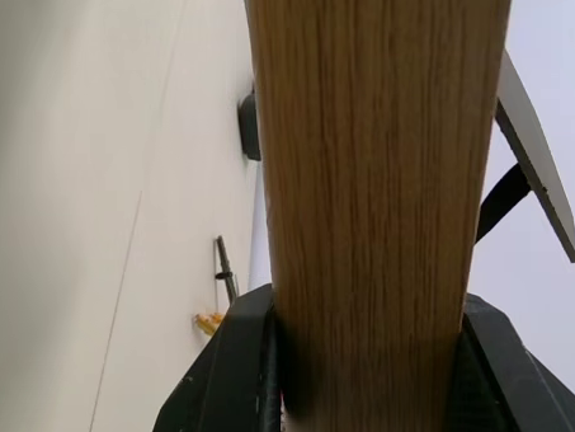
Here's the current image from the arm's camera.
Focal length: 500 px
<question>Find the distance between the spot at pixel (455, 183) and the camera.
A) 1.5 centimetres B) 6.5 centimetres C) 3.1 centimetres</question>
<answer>B)</answer>
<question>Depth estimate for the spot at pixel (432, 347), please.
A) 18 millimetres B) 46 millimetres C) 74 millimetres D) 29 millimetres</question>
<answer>C)</answer>
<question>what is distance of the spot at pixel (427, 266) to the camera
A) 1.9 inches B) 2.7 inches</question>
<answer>B)</answer>
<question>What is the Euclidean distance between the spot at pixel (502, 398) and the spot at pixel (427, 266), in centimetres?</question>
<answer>2.0 centimetres</answer>
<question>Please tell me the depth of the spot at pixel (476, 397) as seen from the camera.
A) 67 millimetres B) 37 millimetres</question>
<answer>A)</answer>
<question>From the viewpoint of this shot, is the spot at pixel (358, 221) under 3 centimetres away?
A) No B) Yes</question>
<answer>A)</answer>
